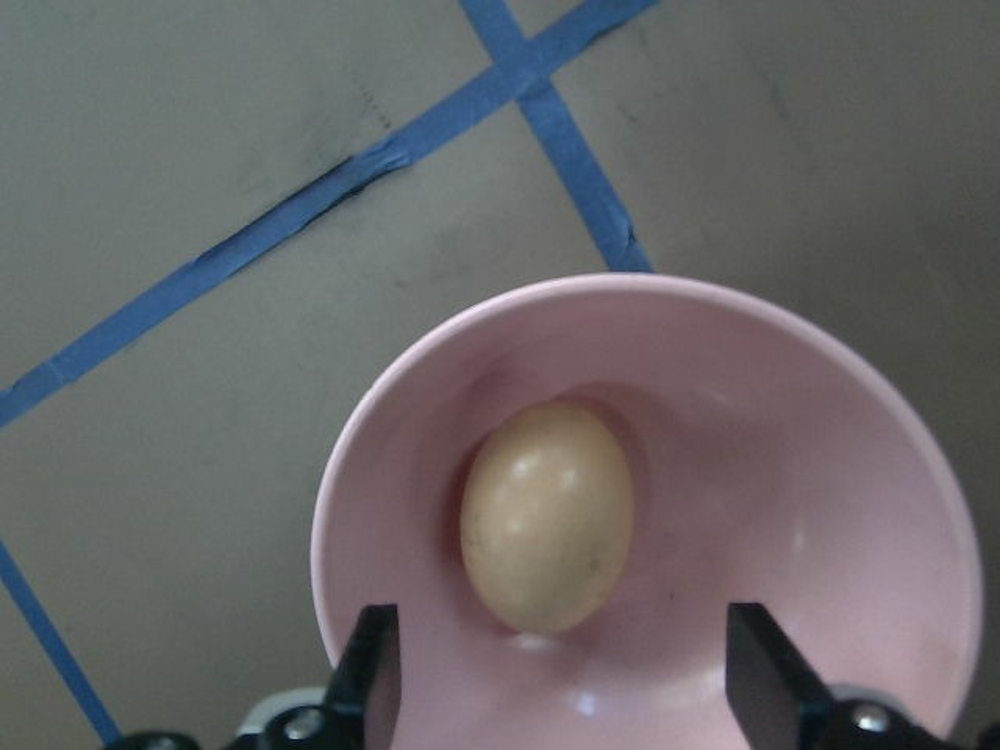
If the egg were picked up and set down at the pink bowl near (x=800, y=492), it would have traveled across the image to the right.
best vertical move in the frame to get closer to the egg: up
